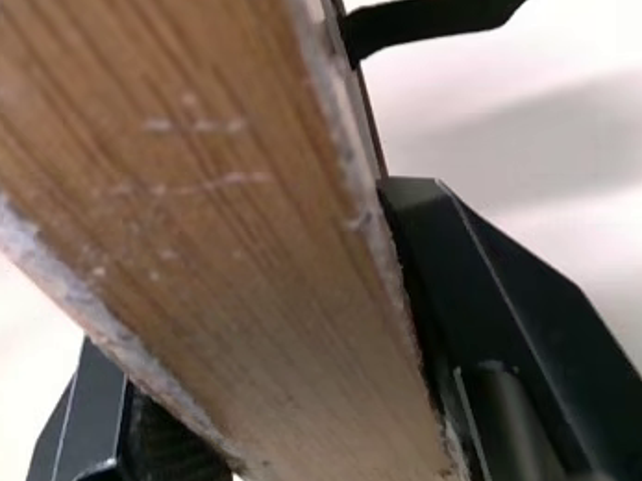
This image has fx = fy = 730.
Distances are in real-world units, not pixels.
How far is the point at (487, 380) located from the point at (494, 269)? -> 1.2 cm
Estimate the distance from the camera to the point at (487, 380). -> 6.6 cm
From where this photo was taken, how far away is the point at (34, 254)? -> 5.9 cm
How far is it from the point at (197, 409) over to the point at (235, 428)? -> 0.5 cm
